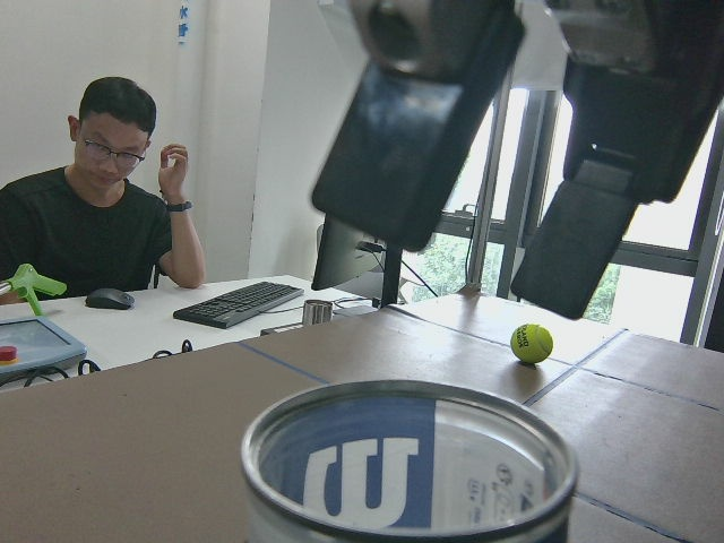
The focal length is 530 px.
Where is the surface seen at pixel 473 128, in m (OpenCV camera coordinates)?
(0.024, -0.032, 0.114)

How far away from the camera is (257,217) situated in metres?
2.484

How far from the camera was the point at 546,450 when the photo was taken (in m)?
0.198

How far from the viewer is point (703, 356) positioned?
1041 millimetres

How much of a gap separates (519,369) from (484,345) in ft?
0.386

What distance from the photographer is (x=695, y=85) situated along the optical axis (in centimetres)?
15.1

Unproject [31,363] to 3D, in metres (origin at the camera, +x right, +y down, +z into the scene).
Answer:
(-0.521, 0.140, 0.825)

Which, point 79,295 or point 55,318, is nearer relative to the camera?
point 55,318

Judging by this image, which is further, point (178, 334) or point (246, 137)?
point (246, 137)

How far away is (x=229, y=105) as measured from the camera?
97.26 inches

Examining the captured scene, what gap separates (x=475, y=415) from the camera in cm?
21.0

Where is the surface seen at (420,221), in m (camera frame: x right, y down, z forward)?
(0.013, -0.012, 0.119)

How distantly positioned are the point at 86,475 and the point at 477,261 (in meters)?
1.107

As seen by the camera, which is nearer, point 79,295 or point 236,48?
point 79,295

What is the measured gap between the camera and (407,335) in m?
0.953

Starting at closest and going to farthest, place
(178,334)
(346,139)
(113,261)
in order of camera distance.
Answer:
(346,139) → (178,334) → (113,261)

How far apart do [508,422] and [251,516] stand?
10.8cm

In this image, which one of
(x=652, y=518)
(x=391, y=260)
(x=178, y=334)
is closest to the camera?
(x=652, y=518)

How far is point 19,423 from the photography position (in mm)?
505

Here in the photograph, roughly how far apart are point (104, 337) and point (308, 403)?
38.55 inches

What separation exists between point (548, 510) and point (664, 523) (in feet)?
1.327

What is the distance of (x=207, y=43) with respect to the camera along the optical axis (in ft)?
8.211

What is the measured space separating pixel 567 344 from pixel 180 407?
29.20 inches
